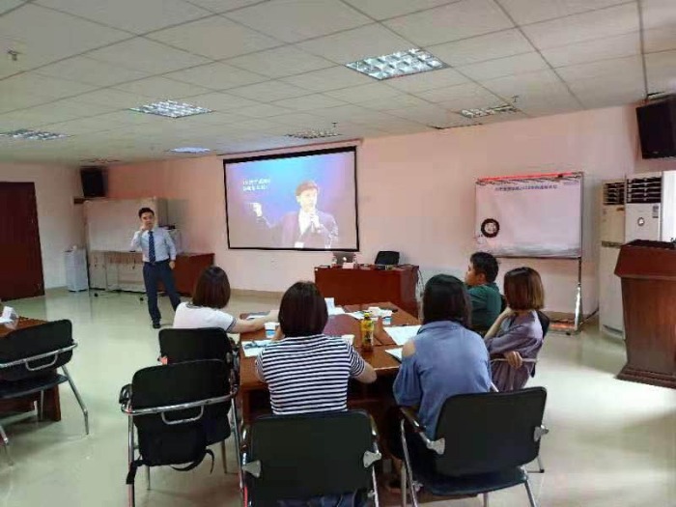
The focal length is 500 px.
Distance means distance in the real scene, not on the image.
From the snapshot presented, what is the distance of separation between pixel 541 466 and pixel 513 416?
4.25 feet

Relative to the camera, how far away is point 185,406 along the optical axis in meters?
2.23

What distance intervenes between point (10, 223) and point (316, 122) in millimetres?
6900

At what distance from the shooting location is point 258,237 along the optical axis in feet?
28.8

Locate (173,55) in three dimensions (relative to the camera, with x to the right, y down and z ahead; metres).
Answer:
(-1.11, -1.34, 3.35)

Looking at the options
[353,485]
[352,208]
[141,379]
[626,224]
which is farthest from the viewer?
[352,208]

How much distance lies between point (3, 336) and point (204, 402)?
1588 mm

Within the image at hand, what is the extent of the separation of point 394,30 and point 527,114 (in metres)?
3.50

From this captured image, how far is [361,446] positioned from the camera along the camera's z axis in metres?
1.66

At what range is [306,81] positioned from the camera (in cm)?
414

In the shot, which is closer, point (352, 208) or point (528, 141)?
point (528, 141)

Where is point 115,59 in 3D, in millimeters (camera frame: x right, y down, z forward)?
(-1516, -1322, 3379)

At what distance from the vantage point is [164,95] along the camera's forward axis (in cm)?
442

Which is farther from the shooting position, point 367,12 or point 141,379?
point 367,12

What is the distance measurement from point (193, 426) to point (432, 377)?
118 cm

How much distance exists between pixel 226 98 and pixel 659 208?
4.26 meters

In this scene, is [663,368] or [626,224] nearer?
[663,368]

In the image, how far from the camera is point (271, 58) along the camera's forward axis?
3.50m

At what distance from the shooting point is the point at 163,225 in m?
9.55

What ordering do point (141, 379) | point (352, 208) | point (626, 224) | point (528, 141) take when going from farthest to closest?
point (352, 208), point (528, 141), point (626, 224), point (141, 379)

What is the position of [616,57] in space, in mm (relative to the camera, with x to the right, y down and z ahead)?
(2089, -1470, 3721)

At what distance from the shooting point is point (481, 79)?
168 inches

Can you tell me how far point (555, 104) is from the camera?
5426 millimetres
